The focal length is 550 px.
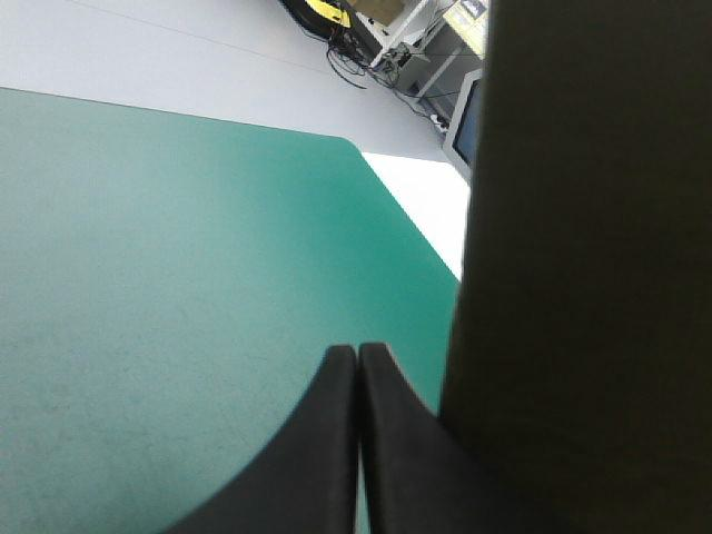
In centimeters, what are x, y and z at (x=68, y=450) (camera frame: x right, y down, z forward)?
(-18.4, 13.7, 36.2)

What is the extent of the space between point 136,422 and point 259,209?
0.336 m

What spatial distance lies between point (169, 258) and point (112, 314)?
95 mm

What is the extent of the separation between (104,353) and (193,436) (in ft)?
0.305

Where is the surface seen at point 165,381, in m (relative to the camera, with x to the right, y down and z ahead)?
(-0.148, 0.113, 0.440)

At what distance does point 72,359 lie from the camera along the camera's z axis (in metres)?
0.404

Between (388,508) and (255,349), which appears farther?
(255,349)

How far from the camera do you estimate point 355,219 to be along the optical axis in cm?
84.0

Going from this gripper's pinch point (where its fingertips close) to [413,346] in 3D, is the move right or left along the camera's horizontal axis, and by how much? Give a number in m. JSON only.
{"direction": "right", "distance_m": 0.077}

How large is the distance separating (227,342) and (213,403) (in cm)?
6.7

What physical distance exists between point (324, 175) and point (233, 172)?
0.203 meters

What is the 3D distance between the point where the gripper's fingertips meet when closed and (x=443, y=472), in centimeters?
5.1

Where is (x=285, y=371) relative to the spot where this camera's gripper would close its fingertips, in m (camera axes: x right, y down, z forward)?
(-0.065, 0.095, 0.408)

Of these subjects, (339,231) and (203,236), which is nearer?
(203,236)

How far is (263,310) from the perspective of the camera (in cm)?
56.6

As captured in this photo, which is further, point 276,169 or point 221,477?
point 276,169

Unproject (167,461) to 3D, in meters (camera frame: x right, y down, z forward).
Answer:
(-0.132, 0.159, 0.398)

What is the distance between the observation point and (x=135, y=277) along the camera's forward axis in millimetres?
491

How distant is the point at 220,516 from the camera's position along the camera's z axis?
61 mm

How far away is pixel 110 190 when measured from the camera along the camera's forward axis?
0.545 meters

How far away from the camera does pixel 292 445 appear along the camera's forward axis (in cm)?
7.9

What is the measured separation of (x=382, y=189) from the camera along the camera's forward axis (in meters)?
0.987

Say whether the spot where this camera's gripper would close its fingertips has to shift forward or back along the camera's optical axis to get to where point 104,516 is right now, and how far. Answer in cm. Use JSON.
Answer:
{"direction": "forward", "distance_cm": 22.9}

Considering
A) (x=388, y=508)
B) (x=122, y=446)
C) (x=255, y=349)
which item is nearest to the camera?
(x=388, y=508)

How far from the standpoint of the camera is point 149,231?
0.541m

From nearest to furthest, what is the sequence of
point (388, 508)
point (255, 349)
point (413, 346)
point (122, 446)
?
point (388, 508) → point (122, 446) → point (255, 349) → point (413, 346)

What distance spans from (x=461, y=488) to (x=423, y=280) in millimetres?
783
